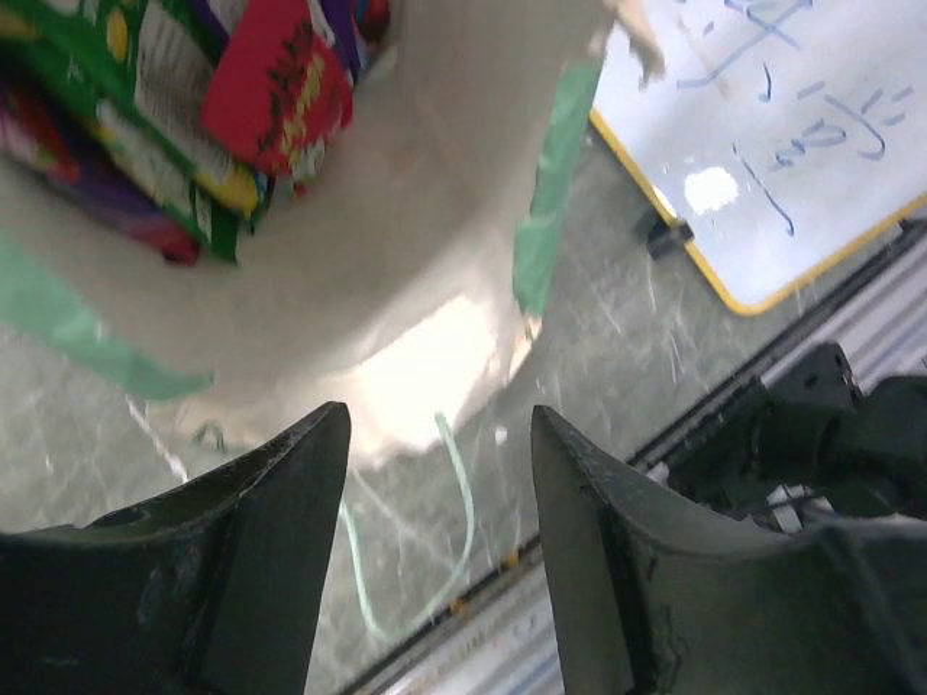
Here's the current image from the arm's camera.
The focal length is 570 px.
Question: To drag the small red packet at x=278, y=94 toward the centre of the photo, which way should it be pulled, right or left?
Answer: right

Question: If the robot turned its wrist camera as little as possible so that the green snack packet at x=149, y=57 just slipped out of view, would it turn left or right?
Answer: right

Question: Scanning the photo from its left edge to its right, does the centre come before or after the green snack packet at x=149, y=57?
Answer: after

